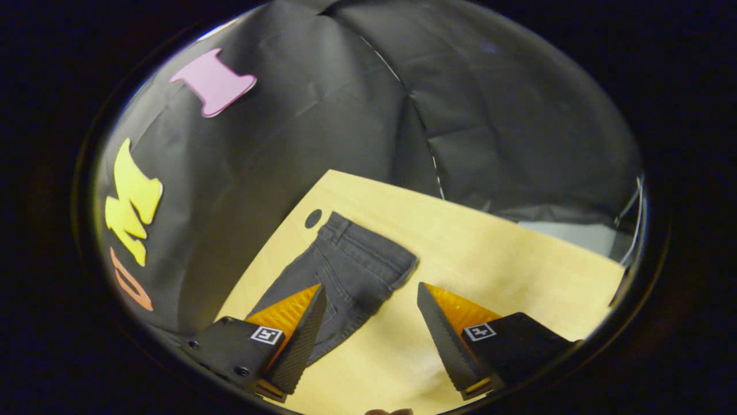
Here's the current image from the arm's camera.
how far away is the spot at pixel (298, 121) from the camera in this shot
approx. 16.6 in

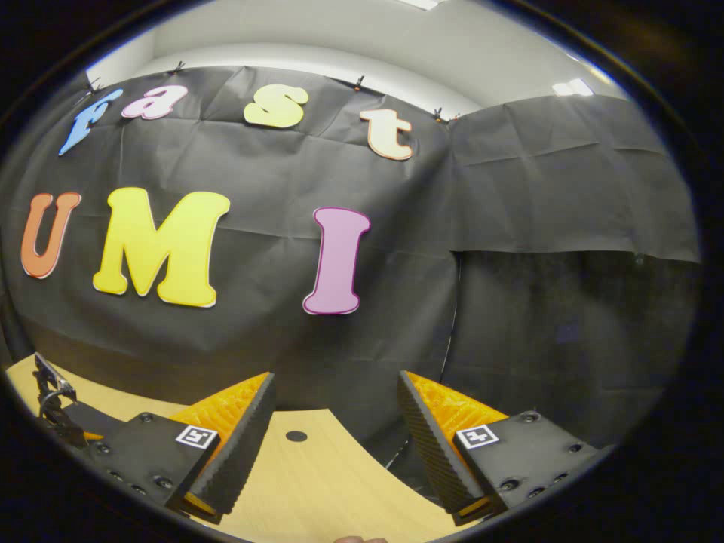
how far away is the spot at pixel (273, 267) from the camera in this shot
approx. 23.0 in

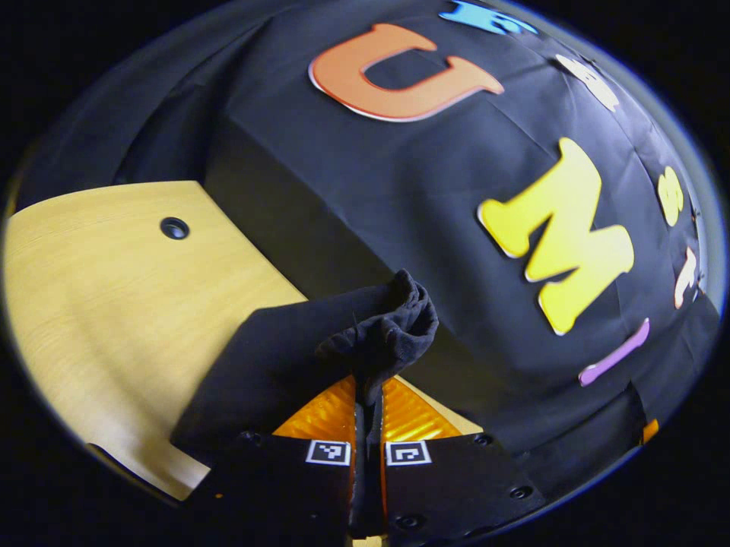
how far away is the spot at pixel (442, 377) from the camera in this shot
approx. 20.8 in

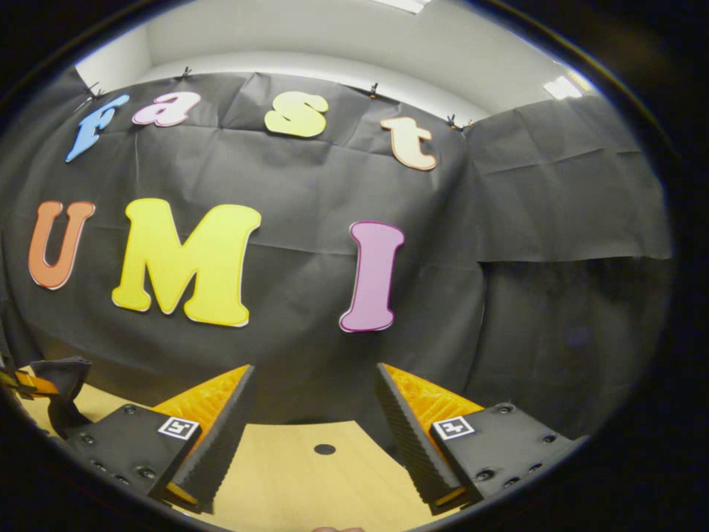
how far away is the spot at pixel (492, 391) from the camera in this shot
approx. 25.9 in

